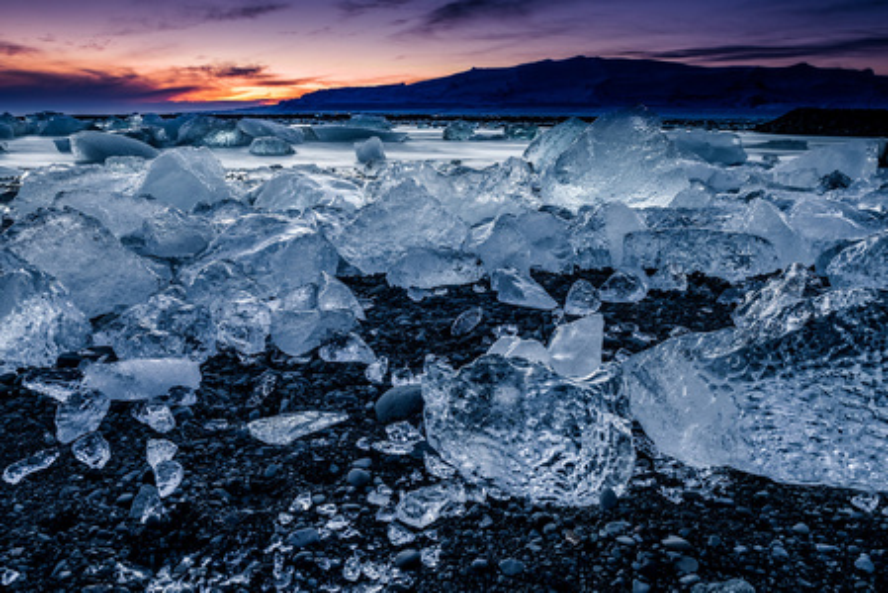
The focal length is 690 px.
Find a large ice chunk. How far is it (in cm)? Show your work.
Pixel: (529, 429)
Endpoints: (424, 398), (633, 461)
Span in the image = √((633 − 424)² + (461 − 398)²) = 218 px
Real span ≈ 48.5 cm
Distance from the camera = focal length × real span ÷ span in the image = 690 × 48.5 ÷ 218 = 153.5 cm
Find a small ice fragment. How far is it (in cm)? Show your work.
Pixel: (141, 376)
Endpoints: (84, 382), (198, 372)
Span in the image = √((198 − 84)² + (382 − 372)²) = 114 px
Real span ≈ 31.3 cm
Distance from the camera = focal length × real span ÷ span in the image = 690 × 31.3 ÷ 114 = 189.4 cm
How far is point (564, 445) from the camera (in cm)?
148.9
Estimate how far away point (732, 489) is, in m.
1.541
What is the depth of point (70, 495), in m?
1.517
